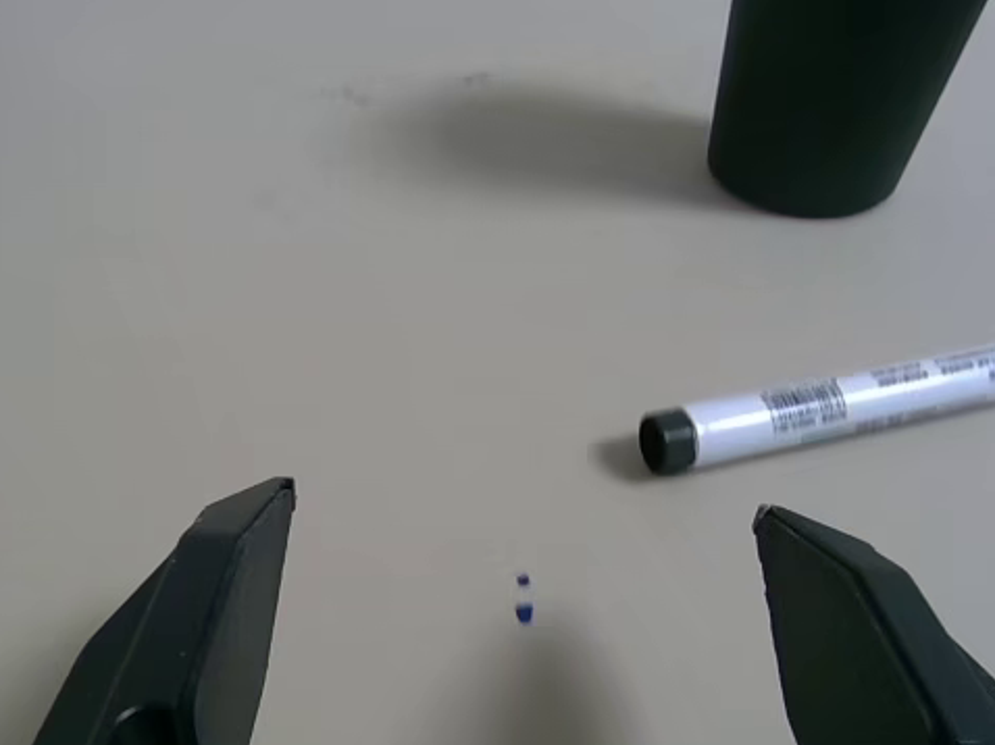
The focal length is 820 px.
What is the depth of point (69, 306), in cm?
26.7
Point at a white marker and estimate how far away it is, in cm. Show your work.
Location: (706, 433)
Edge pixels: (862, 374), (873, 429)
Apparent size = √((873 - 862)² + (429 - 374)²) = 56 px
Actual size ≈ 1.4 cm
Distance = focal length × actual size / apparent size = 820 × 1.4 / 56 = 20.5 cm
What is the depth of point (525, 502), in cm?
19.8
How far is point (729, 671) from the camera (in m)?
0.166
